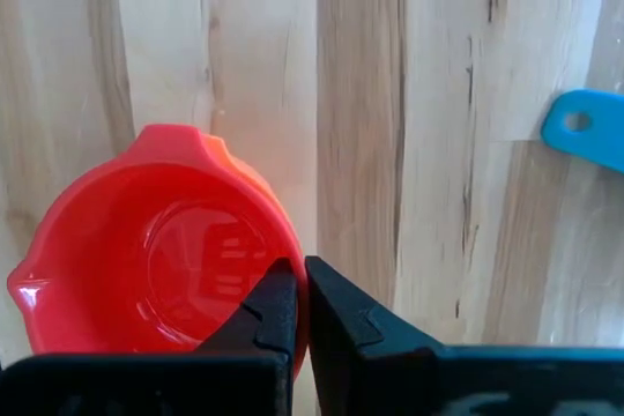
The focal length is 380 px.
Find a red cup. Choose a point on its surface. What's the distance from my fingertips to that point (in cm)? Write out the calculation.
Where the fingertips would meet: at (300, 273), depth: about 10.9 cm
Red cup: at (165, 231), depth: about 13.4 cm
Ahead = object depth - fingertip depth = 13.4 - 10.9 = 2.5 cm
Right of the fingertips: about -4.6 cm
Down from the fingertips: about -1.1 cm
Distance = sqrt(ahead^2 + right^2 + down^2) = sqrt(2.5^2 + (-4.6)^2 + (-1.1)^2) = 5.3 cm
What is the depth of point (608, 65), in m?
0.181
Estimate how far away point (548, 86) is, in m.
0.182
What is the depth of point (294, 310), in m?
0.075
